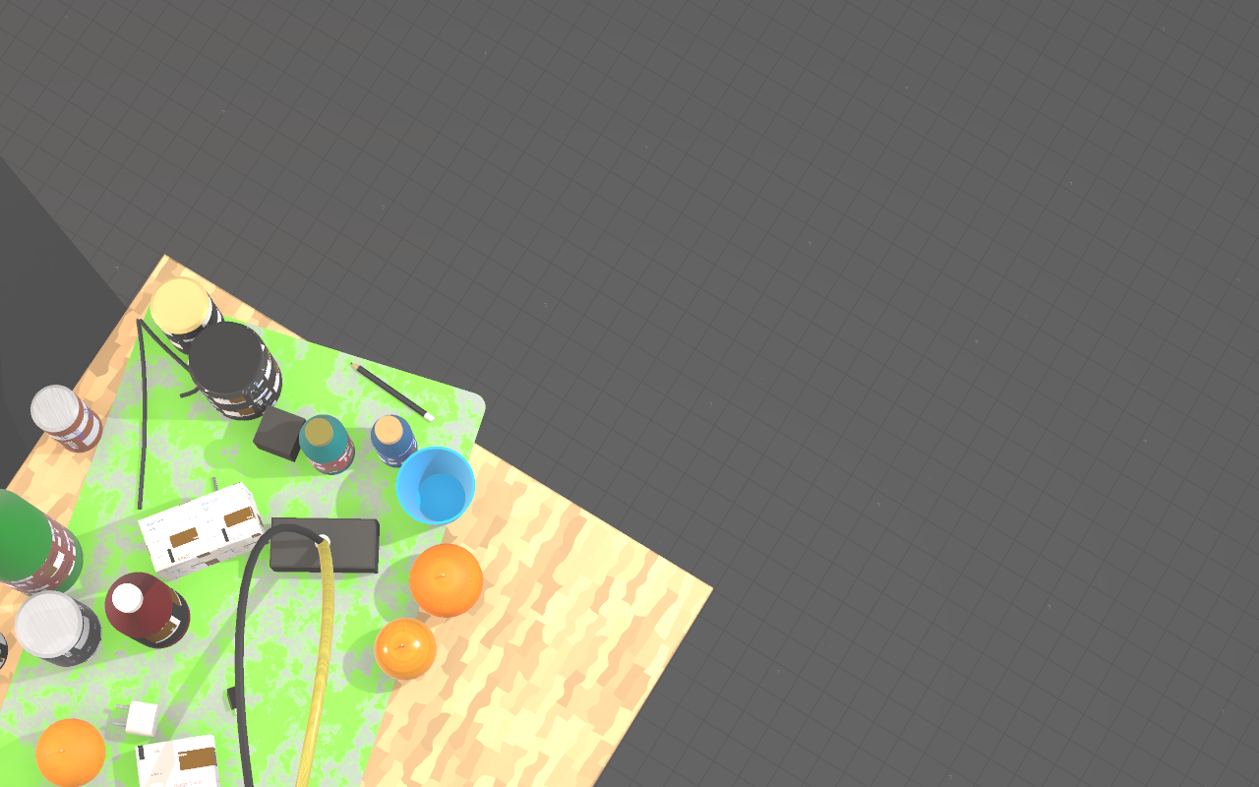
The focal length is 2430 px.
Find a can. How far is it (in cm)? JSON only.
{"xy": [183, 310], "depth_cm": 269.2}
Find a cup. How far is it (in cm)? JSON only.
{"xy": [436, 485], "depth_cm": 277.2}
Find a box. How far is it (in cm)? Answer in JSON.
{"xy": [203, 531], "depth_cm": 268.3}
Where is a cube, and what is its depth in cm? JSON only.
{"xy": [279, 433], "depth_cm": 274.2}
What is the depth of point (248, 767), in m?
2.372
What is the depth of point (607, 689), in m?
2.731
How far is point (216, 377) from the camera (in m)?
2.653
